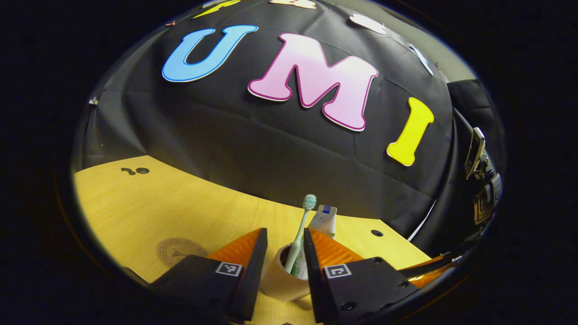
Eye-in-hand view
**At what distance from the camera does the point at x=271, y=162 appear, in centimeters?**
about 42.2 centimeters

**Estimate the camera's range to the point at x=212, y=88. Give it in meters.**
about 0.321 meters

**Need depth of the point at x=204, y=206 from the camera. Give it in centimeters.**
about 31.1 centimeters

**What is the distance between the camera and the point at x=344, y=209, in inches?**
about 19.5 inches

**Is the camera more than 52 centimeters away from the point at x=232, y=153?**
no

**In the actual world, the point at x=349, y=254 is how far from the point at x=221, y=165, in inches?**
about 17.3 inches

